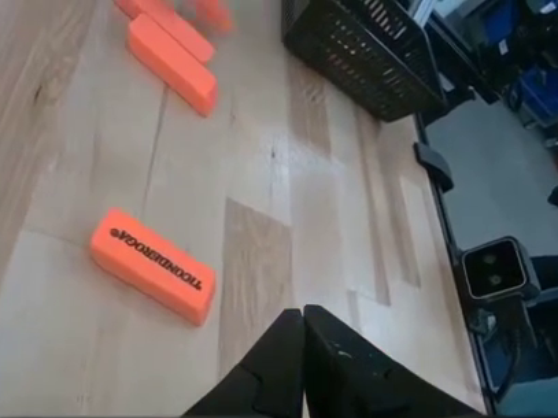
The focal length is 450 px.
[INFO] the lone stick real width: 2.3 centimetres
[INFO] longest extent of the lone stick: 5.4 centimetres
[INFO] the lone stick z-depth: 17.5 centimetres
